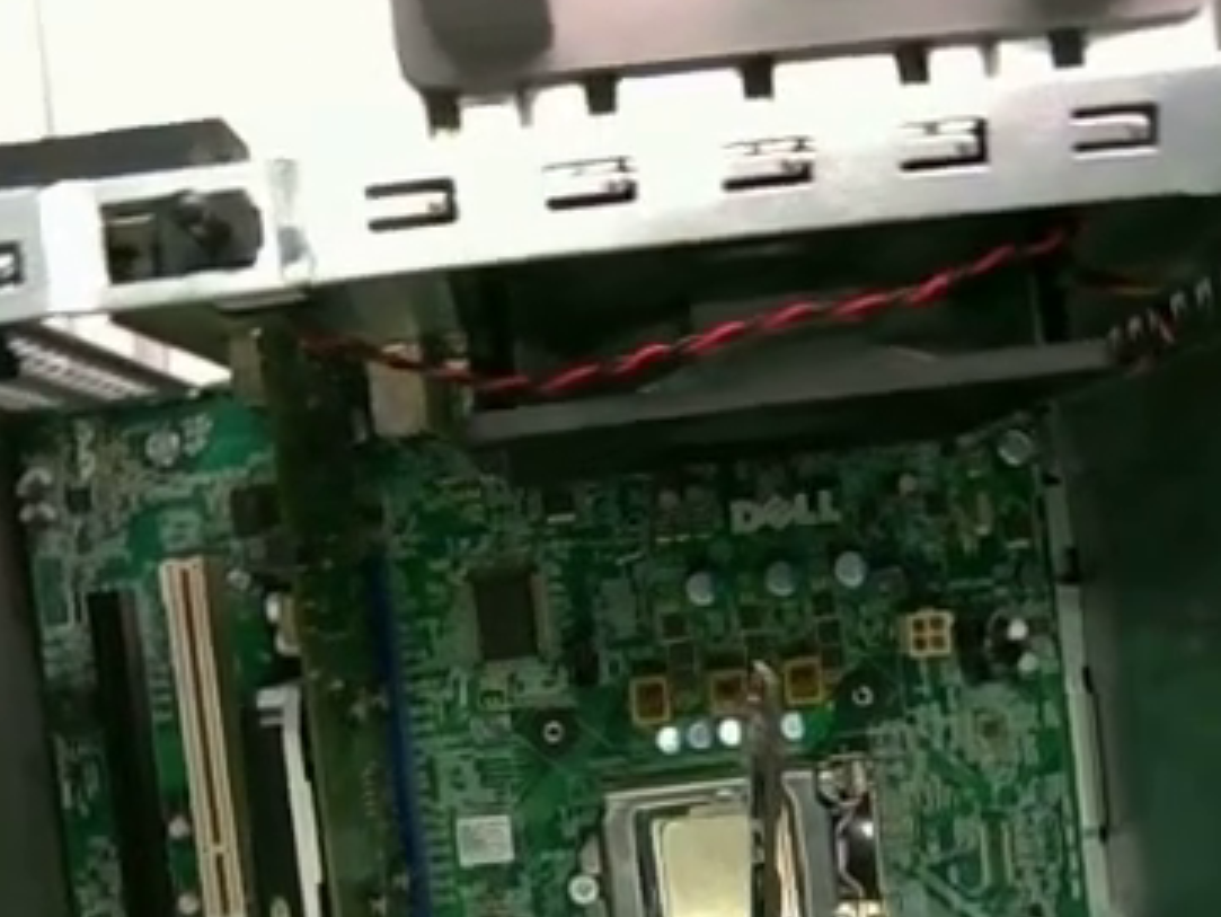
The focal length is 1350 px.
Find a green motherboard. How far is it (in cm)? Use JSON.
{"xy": [400, 708], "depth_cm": 31.6}
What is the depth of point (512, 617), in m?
0.321
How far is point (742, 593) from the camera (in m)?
0.324
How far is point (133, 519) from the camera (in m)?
0.320
